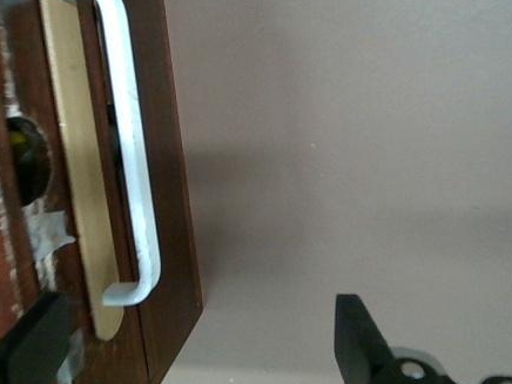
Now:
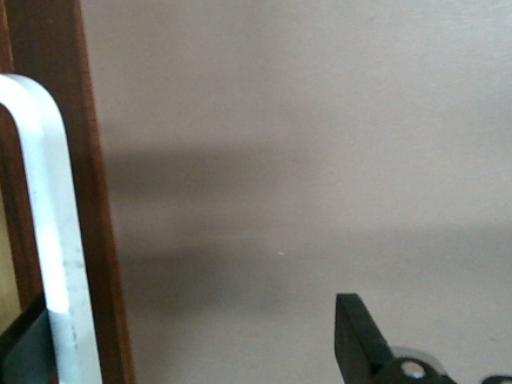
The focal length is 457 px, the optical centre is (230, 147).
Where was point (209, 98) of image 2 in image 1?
[258, 24]
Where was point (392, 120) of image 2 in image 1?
[399, 38]
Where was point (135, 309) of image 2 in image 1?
[196, 195]
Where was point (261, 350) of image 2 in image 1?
[295, 224]
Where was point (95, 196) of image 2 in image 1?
[168, 102]
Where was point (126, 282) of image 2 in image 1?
[189, 173]
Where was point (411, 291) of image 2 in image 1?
[413, 172]
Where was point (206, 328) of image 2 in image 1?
[252, 208]
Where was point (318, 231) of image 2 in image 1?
[341, 127]
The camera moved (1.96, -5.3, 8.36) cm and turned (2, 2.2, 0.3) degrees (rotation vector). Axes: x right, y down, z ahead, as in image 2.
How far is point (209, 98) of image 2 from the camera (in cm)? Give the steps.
Same point in image 1: (258, 24)
Lens distortion: small
Without the rotation = (258, 24) rotated by (-2, -2.2, -0.3) degrees = (240, 41)
Disparity in y = 41 - 98 = -57 px
Pixels from centre = 41 - 147 = -106 px
Depth = (focal length * move down - pixels from centre * move ahead) / disparity = (457 * (-5.3) - (-106) * 8.36) / (-57) = (-2422.1 - (-886.16)) / (-57) = -1535.94 / (-57) = 26.9 cm
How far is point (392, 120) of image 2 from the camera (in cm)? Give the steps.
Same point in image 1: (399, 38)
Lens distortion: small
Without the rotation = (399, 38) rotated by (-2, -2.2, -0.3) degrees = (378, 55)
Disparity in y = 55 - 120 = -65 px
Pixels from centre = 55 - 147 = -92 px
Depth = (focal length * move down - pixels from centre * move ahead) / disparity = (457 * (-5.3) - (-92) * 8.36) / (-65) = (-2422.1 - (-769.12)) / (-65) = -1652.98 / (-65) = 25.4 cm
